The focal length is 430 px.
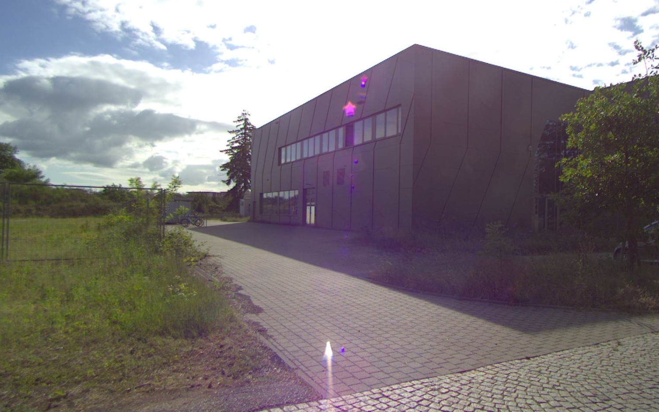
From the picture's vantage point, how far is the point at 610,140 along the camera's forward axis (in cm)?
1007

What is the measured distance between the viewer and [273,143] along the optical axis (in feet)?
138

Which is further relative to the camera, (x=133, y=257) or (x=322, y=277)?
(x=133, y=257)

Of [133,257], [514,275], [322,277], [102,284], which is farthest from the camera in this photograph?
[133,257]

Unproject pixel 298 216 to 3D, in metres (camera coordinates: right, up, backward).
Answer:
(-2.55, -0.86, -36.26)

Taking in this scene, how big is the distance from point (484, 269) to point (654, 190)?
440cm

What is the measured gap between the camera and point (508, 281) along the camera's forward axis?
7661 mm

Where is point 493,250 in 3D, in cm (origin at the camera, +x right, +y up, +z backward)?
(332, -86, -853)

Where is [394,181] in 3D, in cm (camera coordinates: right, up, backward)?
(367, 132, -2400)

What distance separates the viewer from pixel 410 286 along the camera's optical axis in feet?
27.3

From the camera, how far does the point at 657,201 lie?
10.6m

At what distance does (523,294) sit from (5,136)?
8990 centimetres

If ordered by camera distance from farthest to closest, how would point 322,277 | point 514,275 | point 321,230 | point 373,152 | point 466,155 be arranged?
point 373,152 > point 466,155 > point 321,230 > point 322,277 > point 514,275

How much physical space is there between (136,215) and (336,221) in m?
16.6

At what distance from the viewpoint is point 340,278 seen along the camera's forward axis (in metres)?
8.71

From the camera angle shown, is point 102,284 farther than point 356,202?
No

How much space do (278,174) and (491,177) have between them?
2121 centimetres

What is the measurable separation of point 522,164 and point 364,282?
72.4 ft

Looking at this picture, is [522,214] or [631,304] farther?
[522,214]

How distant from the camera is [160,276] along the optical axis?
293 inches

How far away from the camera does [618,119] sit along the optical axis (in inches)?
394

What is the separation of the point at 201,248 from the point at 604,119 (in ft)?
38.1

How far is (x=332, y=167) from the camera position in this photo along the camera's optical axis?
30.8 meters
